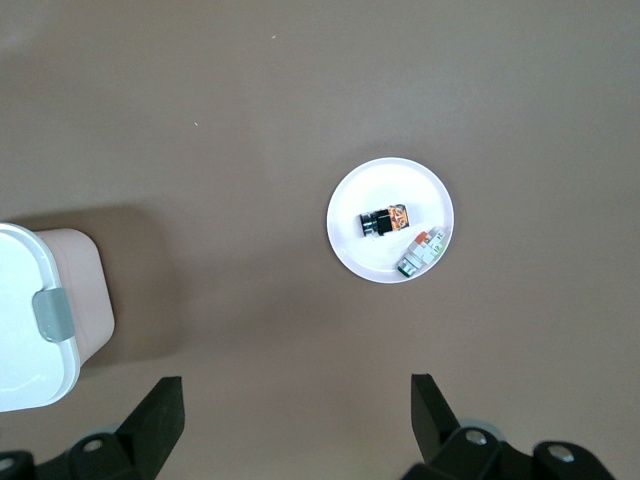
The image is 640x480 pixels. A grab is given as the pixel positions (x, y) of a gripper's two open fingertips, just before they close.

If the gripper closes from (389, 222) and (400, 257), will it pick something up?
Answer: No

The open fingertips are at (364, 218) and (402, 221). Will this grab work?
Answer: No

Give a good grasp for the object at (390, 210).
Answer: [[378, 201], [387, 237]]

